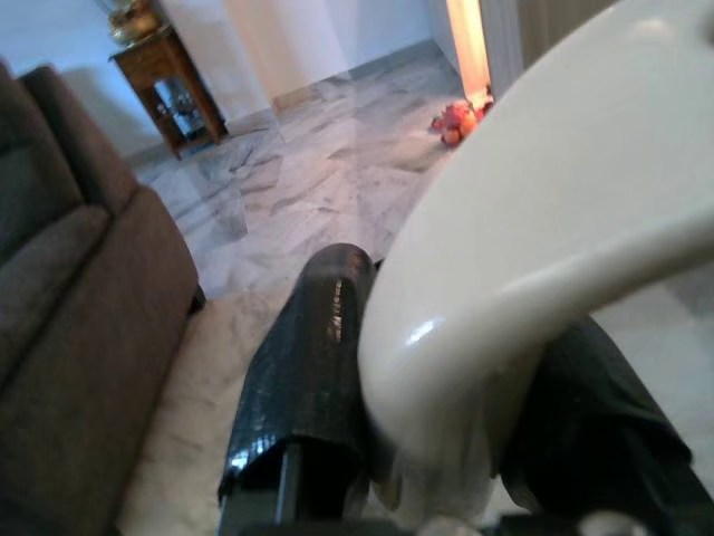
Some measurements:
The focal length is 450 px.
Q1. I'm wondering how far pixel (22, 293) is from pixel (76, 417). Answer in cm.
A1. 25.7

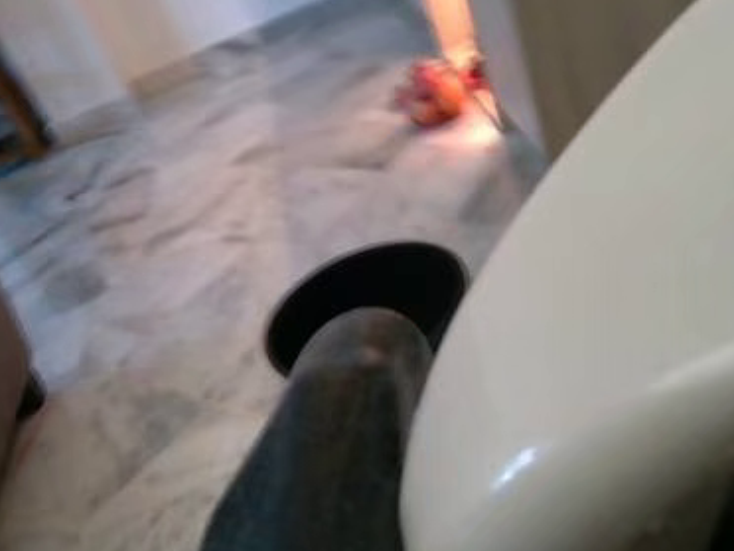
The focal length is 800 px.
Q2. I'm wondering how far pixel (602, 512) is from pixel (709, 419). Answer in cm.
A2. 1.1

